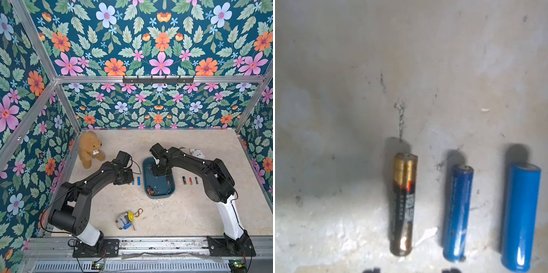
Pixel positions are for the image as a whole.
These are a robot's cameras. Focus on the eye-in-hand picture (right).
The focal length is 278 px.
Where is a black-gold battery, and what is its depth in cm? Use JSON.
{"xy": [404, 205], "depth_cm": 12.1}
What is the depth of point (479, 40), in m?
0.125
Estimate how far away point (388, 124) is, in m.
0.123
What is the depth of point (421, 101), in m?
0.124
